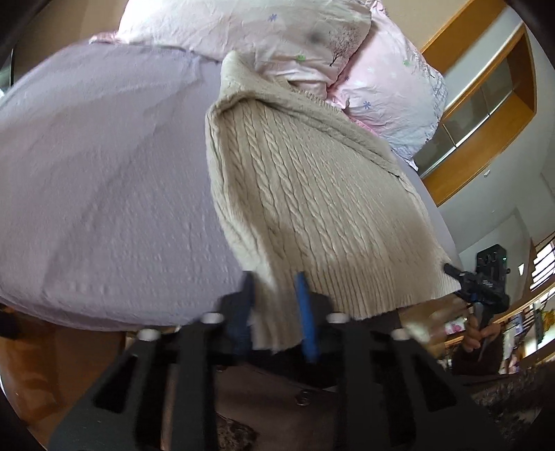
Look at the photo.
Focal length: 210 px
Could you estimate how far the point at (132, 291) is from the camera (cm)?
9.3 cm, roughly.
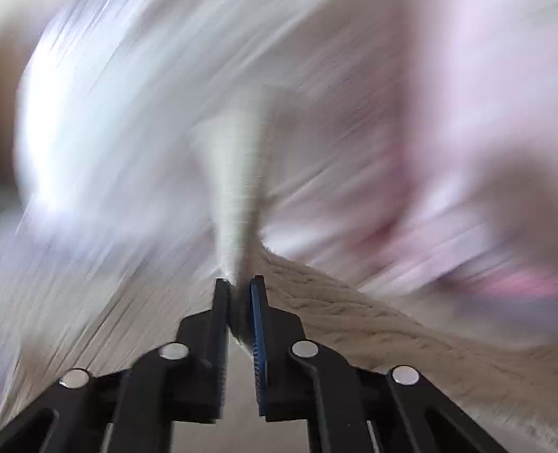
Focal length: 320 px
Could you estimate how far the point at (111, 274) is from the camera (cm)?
36.1 cm, roughly.
